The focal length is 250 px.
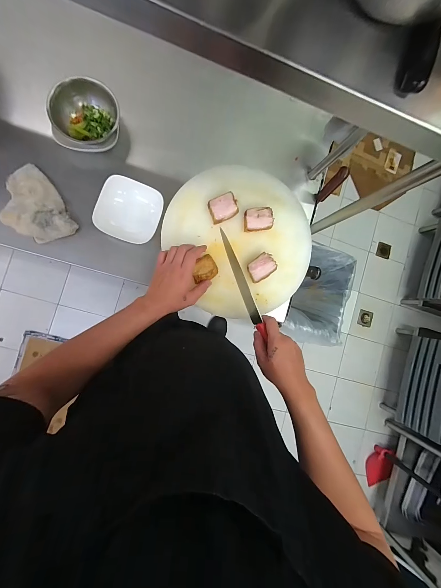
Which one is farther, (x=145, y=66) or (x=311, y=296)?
(x=311, y=296)

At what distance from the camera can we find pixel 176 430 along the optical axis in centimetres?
43.1

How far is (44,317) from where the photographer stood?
138.7 cm

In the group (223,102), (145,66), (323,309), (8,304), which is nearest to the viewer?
(145,66)

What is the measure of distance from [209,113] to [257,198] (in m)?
0.35

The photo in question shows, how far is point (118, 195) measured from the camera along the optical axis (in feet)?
1.95

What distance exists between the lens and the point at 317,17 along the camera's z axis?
26.0 centimetres

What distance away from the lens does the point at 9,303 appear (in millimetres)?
1364

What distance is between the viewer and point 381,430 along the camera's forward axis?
5.386 feet

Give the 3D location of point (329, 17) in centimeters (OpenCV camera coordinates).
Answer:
(11.4, -29.0, 25.7)

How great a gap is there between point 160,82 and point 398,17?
63.8 centimetres

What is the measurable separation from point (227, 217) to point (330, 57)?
0.32 metres

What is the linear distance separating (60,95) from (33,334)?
1251mm

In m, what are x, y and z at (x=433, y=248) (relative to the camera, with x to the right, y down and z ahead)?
(1.330, -0.286, 1.534)

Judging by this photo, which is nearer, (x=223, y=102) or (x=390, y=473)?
(x=223, y=102)

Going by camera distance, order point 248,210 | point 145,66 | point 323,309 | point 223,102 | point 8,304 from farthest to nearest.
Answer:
point 8,304, point 323,309, point 223,102, point 145,66, point 248,210

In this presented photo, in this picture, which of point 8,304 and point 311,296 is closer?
point 311,296

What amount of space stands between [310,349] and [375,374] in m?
0.51

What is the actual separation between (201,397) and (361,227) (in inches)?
65.91

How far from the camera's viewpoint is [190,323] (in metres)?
0.69

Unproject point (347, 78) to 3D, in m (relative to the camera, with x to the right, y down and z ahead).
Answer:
(0.150, -0.254, 0.290)

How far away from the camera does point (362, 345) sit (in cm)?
168.8

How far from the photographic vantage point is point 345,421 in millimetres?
1635
